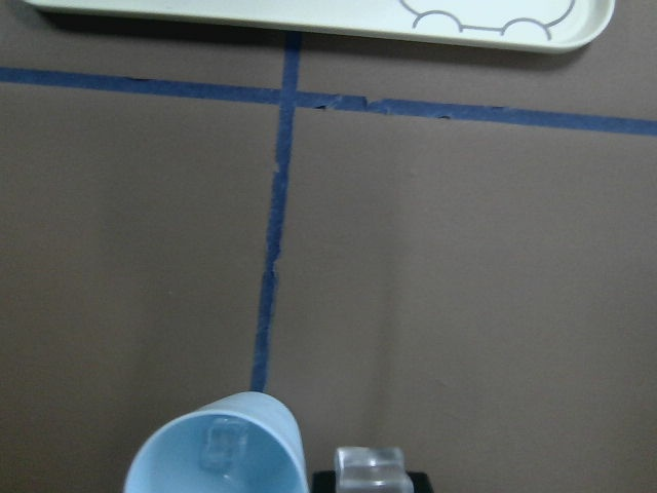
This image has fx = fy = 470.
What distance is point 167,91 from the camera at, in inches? 11.6in
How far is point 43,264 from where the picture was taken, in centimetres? 28.8cm
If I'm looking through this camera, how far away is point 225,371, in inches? 11.1in
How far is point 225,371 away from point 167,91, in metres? 0.175m
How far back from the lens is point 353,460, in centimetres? 15.5cm
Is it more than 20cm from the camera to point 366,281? yes
